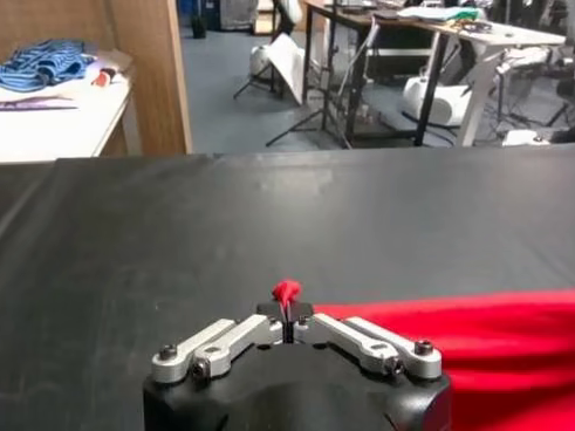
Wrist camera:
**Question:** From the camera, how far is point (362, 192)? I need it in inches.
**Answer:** 20.0 inches

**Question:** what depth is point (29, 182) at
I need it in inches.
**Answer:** 19.3 inches

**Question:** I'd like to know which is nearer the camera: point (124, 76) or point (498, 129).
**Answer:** Point (124, 76)

